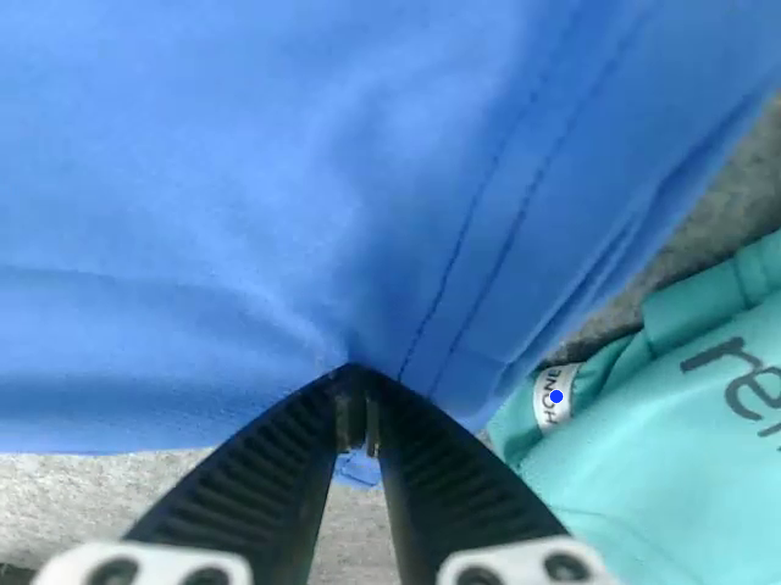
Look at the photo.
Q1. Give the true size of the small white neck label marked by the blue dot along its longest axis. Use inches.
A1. 0.6 inches end to end.

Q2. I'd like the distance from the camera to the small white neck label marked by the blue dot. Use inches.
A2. It's 5.2 inches away.

